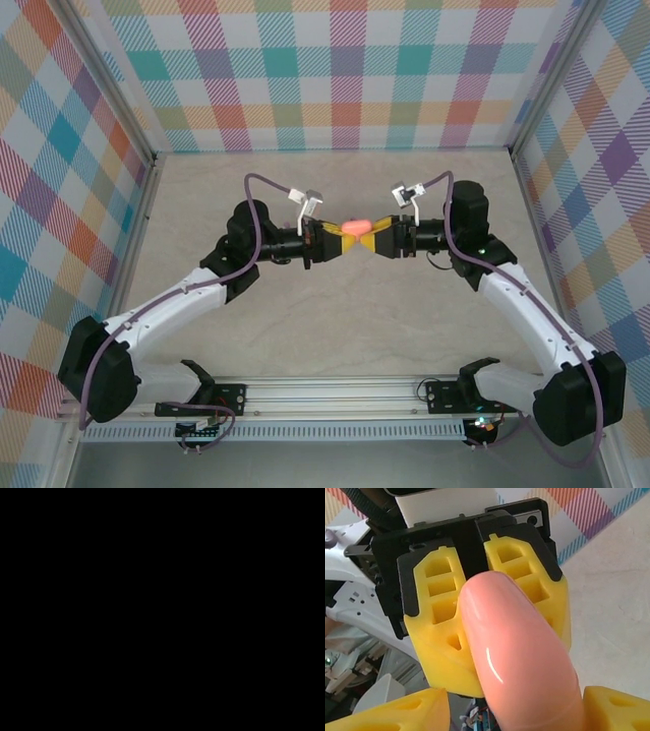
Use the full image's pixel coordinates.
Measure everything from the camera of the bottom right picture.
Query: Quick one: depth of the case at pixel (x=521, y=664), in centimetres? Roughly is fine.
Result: Approximately 7 centimetres
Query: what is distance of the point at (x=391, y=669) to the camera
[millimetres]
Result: Approximately 1133 millimetres
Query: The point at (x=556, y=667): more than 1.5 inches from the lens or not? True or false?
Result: True
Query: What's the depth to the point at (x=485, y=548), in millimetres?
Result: Approximately 138 millimetres
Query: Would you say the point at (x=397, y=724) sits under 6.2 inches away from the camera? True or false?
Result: True
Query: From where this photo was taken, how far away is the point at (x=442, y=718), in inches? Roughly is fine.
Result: Approximately 3 inches
